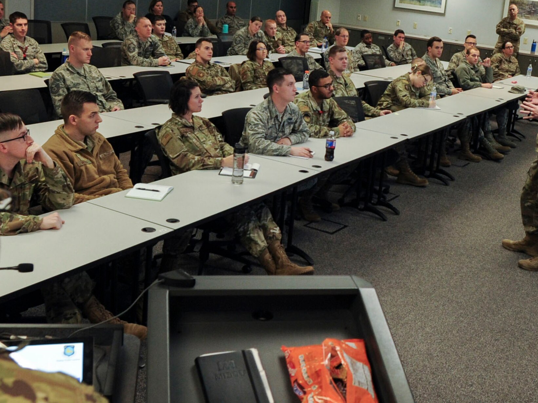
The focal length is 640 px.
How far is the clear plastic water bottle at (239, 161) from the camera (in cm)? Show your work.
Edge pixels: (239, 142), (236, 184)
True size ≈ 22.8 cm
Size in pixels = √((239 − 236)² + (184 − 142)²) = 42 px
Distance from the camera = focal length × true size ÷ size in pixels = 640 × 22.8 ÷ 42 = 347.4 cm
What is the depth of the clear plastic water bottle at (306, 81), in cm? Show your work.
Edge pixels: (306, 70), (305, 89)
True size ≈ 19.9 cm
Size in pixels = √((306 − 305)² + (89 − 70)²) = 19 px
Distance from the camera = focal length × true size ÷ size in pixels = 640 × 19.9 ÷ 19 = 670.3 cm
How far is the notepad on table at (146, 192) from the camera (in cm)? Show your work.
Edge pixels: (125, 196), (173, 187)
True size ≈ 24.3 cm
Size in pixels = √((173 − 125)² + (196 − 187)²) = 49 px
Distance from the camera = focal length × true size ÷ size in pixels = 640 × 24.3 ÷ 49 = 317.4 cm
